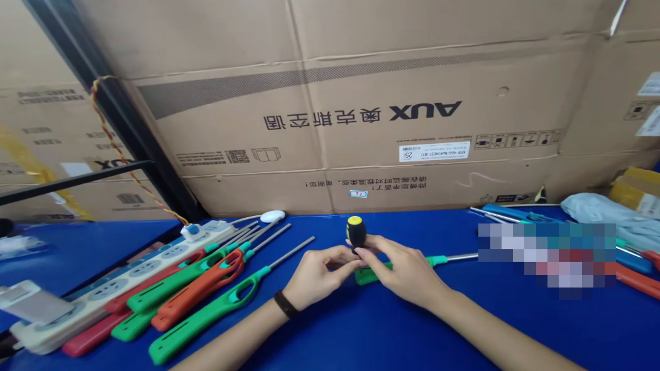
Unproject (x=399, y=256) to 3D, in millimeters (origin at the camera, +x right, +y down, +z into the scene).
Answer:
(85, 114, 243)

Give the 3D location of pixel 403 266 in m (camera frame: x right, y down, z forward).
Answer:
(0.088, 0.126, 0.238)

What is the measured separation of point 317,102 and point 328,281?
390 mm

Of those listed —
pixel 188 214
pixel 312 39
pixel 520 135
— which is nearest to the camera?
pixel 312 39

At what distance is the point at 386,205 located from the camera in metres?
0.512

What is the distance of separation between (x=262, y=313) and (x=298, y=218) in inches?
11.56

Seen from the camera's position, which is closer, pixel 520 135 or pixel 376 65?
pixel 376 65

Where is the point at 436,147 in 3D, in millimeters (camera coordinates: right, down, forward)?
(224, -105, 392)

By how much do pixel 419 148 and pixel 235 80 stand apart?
394 millimetres

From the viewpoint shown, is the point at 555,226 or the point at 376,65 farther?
the point at 555,226

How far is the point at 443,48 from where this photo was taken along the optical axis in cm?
29.3

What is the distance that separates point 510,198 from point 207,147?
74.3 centimetres

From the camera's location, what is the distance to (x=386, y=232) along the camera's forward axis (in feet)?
1.900

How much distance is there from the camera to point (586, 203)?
1.248 ft

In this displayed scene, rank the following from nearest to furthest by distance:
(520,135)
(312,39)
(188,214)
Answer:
(312,39)
(520,135)
(188,214)

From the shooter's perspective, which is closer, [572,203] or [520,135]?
[520,135]

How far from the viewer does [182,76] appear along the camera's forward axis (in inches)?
15.70

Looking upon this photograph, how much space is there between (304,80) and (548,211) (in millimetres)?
688

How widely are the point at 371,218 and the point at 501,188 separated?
0.336 metres

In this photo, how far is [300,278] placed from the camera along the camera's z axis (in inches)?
11.16

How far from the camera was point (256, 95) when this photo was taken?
39.3 centimetres

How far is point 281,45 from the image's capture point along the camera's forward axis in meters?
0.335

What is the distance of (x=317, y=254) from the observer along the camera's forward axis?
29.0cm
